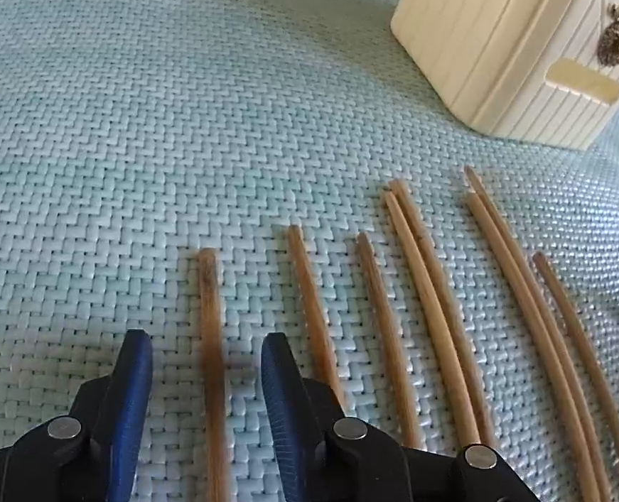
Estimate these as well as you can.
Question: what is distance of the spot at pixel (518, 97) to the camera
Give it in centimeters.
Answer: 22 cm

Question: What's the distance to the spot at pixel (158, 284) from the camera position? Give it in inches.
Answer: 5 in

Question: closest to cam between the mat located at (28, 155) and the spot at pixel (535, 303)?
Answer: the mat located at (28, 155)

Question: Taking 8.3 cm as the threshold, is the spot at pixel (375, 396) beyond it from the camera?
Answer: yes

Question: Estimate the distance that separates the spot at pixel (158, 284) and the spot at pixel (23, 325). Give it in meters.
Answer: 0.05 m

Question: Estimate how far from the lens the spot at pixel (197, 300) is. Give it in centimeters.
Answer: 14 cm

